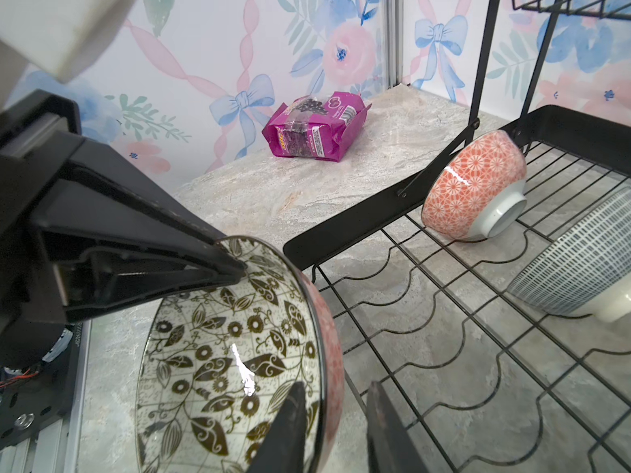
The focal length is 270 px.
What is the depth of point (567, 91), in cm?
42.6
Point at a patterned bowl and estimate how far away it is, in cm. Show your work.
Location: (592, 274)
Endpoints: (565, 232), (630, 311)
Apparent size = √((630 - 565)² + (311 - 232)²) = 102 px
Real size ≈ 7.1 cm
Distance from the camera = focal length · real size / apparent size = 270 · 7.1 / 102 = 18.8 cm
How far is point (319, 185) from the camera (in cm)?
46.5
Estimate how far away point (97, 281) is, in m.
0.123
